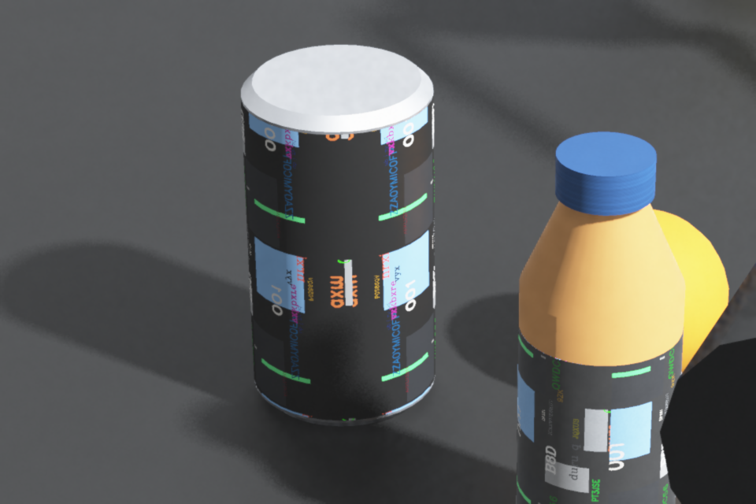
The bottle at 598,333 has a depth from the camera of 74.1 cm.
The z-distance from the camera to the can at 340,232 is 83.7 cm.
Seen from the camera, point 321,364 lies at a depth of 86.3 cm.
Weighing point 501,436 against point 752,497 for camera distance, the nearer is point 752,497.
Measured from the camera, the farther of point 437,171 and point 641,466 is point 437,171.
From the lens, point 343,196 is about 83.1 cm away.
